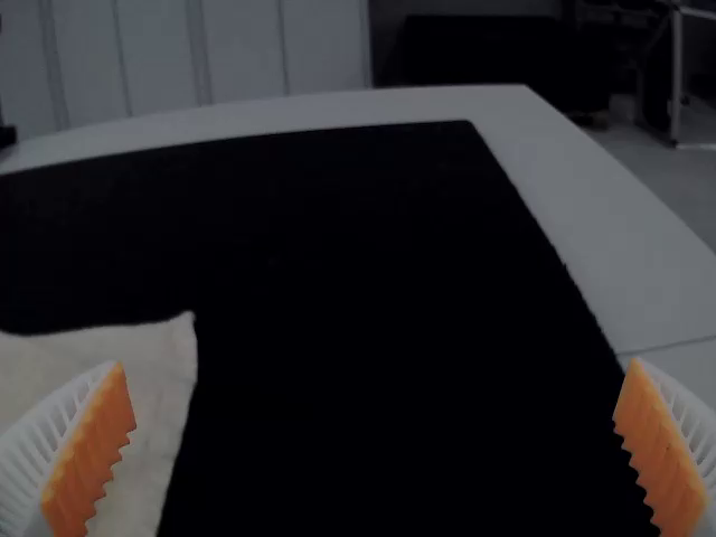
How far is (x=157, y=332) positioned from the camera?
1.448ft

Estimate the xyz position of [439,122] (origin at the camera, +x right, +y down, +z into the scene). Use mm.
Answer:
(100, -215, 821)

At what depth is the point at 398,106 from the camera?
910mm

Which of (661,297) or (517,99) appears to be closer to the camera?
(661,297)

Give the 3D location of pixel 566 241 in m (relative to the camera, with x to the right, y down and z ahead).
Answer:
(0.177, -0.034, 0.521)

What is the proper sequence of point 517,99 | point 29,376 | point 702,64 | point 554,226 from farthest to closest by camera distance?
point 702,64 > point 517,99 > point 554,226 > point 29,376

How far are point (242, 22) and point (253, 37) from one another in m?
0.11

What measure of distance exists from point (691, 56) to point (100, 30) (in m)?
3.47

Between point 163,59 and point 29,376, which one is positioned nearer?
point 29,376

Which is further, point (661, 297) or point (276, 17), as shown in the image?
point (276, 17)

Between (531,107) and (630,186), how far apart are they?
0.31 metres

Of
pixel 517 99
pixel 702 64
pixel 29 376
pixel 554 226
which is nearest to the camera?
pixel 29 376

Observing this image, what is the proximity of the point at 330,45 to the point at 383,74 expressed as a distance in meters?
0.60

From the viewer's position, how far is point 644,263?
0.48 m

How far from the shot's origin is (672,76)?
2.77 metres

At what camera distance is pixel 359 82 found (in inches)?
134.82

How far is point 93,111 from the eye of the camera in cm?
337.0

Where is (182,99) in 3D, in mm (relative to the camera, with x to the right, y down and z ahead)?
(-1091, -1078, 3402)

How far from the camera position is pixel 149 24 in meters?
3.10

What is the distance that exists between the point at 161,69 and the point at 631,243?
335.4cm

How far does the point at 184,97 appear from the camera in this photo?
133.78 inches

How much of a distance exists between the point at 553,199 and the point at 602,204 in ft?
0.17

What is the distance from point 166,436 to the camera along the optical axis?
0.35 metres
